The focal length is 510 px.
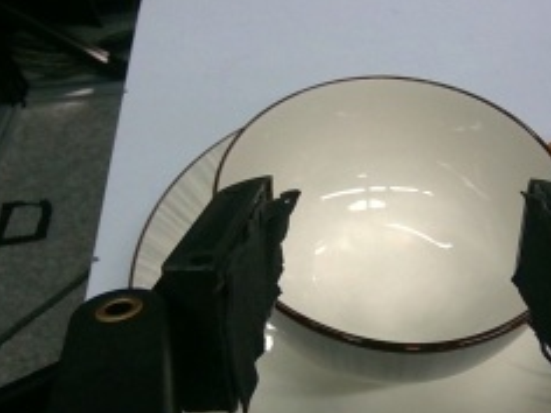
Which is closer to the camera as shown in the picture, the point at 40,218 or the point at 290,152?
the point at 290,152

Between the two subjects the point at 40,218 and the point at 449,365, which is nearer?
the point at 449,365

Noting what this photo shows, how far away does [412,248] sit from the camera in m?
0.217

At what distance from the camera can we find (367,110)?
0.659 ft

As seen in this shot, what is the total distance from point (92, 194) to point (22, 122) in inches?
13.17

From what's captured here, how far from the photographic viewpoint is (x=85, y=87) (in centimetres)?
137.2

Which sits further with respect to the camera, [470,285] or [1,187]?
[1,187]

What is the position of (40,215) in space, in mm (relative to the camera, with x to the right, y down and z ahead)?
(-464, 18, 1101)

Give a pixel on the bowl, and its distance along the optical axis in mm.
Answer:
[388, 201], 222 mm

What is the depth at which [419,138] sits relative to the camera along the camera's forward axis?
0.202 meters

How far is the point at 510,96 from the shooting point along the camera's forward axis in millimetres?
287

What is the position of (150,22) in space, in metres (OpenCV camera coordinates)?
(-0.087, -0.132, 0.376)

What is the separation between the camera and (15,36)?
1.378m

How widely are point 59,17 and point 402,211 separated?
55.49 inches

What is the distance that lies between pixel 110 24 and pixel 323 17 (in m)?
1.207

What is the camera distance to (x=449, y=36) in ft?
1.096

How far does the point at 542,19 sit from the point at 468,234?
0.735 ft

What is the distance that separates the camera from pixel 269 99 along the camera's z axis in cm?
30.7
